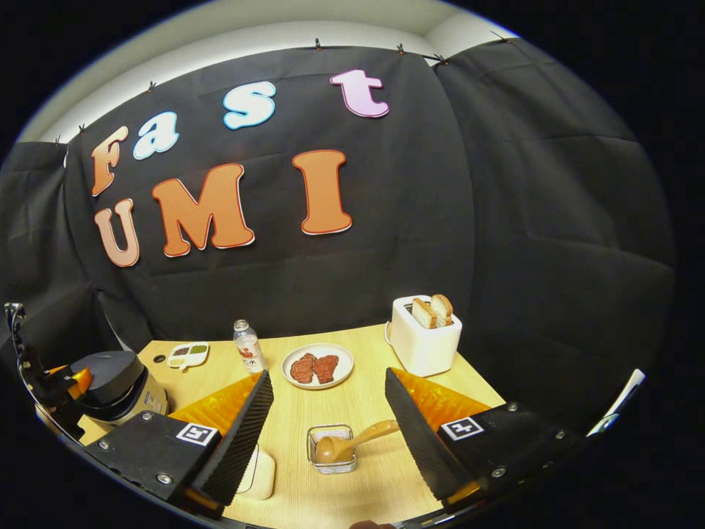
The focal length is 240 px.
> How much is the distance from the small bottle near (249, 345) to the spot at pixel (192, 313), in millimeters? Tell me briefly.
The distance from the small bottle near (249, 345) to the spot at pixel (192, 313) is 406 mm.
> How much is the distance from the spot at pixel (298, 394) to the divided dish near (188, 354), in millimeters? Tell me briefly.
The distance from the spot at pixel (298, 394) to the divided dish near (188, 354) is 464 mm.
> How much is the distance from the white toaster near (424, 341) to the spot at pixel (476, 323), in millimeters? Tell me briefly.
The distance from the white toaster near (424, 341) to the spot at pixel (476, 323) is 554 mm.
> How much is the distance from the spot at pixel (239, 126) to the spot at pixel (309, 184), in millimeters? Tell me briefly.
The distance from the spot at pixel (239, 126) to the spot at pixel (309, 184) is 354 mm.
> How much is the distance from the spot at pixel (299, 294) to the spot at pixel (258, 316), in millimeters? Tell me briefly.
The distance from the spot at pixel (299, 294) to the spot at pixel (258, 316) is 183 mm.
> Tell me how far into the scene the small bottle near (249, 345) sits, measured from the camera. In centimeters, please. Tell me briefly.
Looking through the camera, the small bottle near (249, 345) is about 52.4 cm away.
